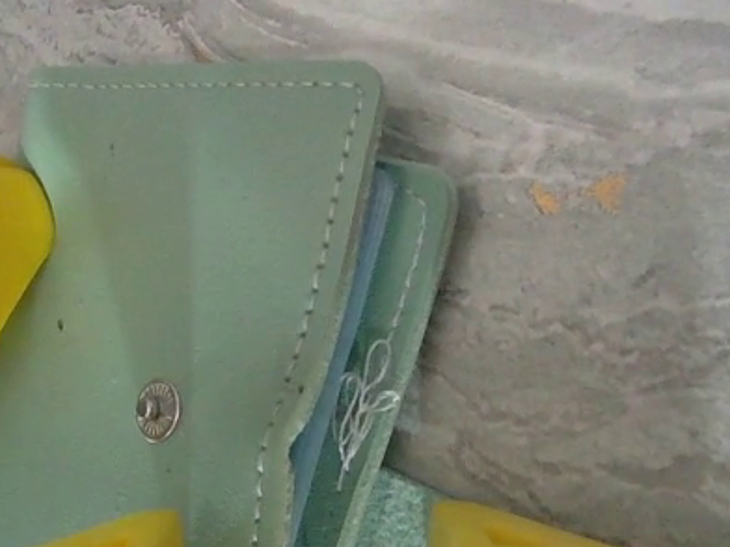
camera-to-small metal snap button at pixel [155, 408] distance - 10.6 cm
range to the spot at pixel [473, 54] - 10.2 cm
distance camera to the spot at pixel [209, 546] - 9.7 cm
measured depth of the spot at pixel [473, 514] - 8.7 cm
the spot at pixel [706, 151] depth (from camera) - 9.0 cm
